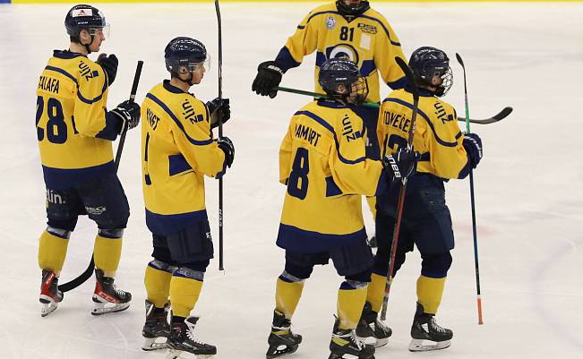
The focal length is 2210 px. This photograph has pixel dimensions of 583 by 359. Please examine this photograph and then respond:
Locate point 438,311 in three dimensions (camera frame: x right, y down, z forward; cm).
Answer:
(64, 57, 959)

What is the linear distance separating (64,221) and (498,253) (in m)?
2.60

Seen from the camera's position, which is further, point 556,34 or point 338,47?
point 556,34

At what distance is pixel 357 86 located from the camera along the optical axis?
26.4 ft

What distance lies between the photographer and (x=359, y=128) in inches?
311

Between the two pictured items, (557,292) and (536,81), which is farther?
(536,81)

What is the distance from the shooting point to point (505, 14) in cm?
2760

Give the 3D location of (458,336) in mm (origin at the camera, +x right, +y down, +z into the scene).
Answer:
(682, 638, 8996)

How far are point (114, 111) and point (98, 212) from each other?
52 centimetres

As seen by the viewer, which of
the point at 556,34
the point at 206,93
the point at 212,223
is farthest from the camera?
the point at 556,34

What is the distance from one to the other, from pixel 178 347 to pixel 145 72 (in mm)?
11912

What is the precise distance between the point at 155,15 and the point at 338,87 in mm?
19433

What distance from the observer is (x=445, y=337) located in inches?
342

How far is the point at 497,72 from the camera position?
2050cm

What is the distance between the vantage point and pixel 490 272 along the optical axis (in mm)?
10527

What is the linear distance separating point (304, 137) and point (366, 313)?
43.7 inches

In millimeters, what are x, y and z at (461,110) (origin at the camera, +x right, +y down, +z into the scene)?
(1347, -546, 17487)

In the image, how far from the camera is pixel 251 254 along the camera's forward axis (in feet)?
36.3

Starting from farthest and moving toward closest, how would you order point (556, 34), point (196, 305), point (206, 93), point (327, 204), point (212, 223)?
point (556, 34), point (206, 93), point (212, 223), point (196, 305), point (327, 204)

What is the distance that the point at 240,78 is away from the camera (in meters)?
19.7

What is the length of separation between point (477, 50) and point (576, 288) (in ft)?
41.6

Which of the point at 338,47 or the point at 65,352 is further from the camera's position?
the point at 338,47

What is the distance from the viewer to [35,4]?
2950 cm
